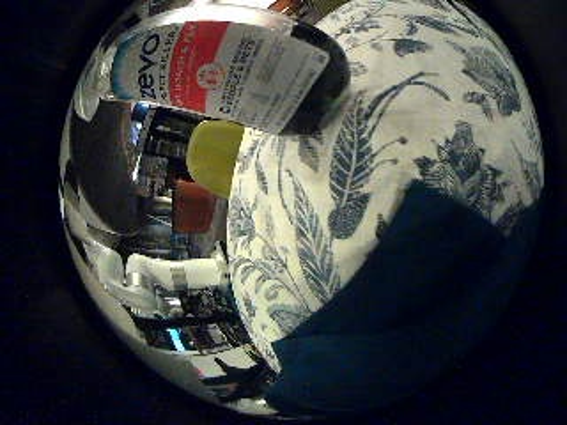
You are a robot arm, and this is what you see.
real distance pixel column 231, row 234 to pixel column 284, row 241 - 12 cm
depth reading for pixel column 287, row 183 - 12 cm
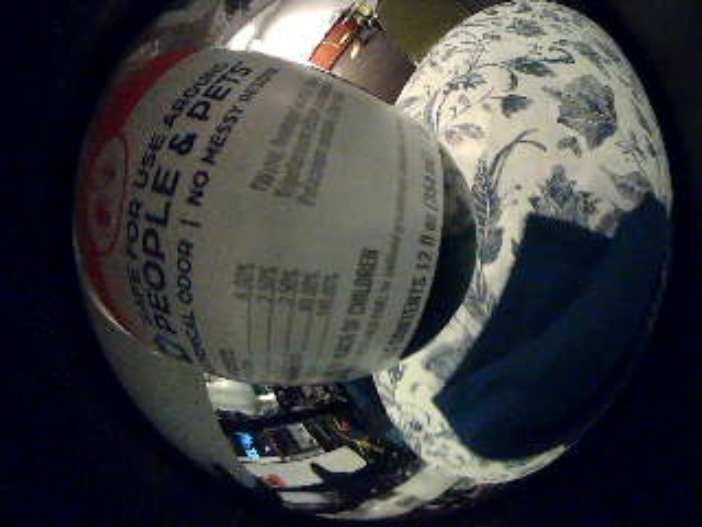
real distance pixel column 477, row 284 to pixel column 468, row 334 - 5 cm
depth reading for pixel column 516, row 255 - 11 cm
